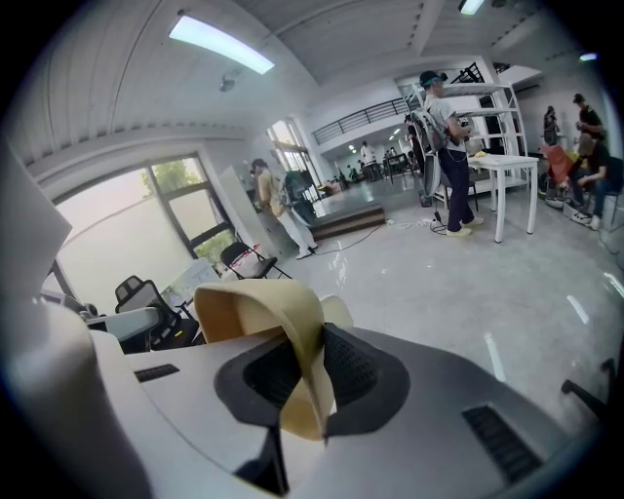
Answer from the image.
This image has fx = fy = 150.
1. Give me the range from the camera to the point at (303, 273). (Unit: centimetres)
about 195.7 cm
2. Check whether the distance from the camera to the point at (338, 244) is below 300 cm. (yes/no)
yes
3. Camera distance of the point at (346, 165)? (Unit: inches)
about 167.4 in
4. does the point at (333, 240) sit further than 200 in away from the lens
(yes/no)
no
